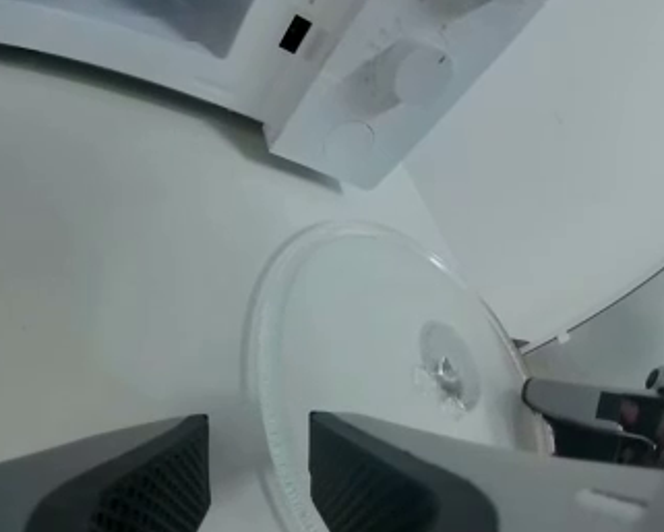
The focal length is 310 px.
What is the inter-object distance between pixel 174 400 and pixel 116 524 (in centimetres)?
5.5

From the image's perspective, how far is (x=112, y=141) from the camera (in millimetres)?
145

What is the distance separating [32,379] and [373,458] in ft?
0.379

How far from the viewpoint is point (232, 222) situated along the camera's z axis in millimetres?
172

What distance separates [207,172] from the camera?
0.181 metres

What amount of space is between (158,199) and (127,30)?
112 millimetres

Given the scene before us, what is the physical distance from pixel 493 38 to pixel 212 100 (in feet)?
0.607

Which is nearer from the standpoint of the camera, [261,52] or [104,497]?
[104,497]

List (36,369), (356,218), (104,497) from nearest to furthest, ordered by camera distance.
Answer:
(104,497), (36,369), (356,218)

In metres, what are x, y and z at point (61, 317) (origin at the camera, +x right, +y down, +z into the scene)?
(-0.101, 0.020, 0.090)

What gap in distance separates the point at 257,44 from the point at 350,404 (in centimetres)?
21.5

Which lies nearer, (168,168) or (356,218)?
(168,168)

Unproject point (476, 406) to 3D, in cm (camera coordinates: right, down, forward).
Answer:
(10.7, 10.0, 21.1)

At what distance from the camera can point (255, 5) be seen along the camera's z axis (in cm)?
14.7

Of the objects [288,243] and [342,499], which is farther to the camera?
[288,243]

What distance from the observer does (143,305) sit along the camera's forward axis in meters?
0.115

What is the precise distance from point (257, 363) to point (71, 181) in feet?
0.425

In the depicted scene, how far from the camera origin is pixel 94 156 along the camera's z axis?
133 millimetres

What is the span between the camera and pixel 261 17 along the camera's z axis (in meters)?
0.154

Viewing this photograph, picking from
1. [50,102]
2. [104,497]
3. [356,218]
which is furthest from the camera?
[356,218]

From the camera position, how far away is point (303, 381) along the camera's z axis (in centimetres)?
14.2

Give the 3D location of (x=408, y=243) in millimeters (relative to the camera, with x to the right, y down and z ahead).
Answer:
(69, -20, 285)

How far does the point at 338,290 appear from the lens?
7.50 inches
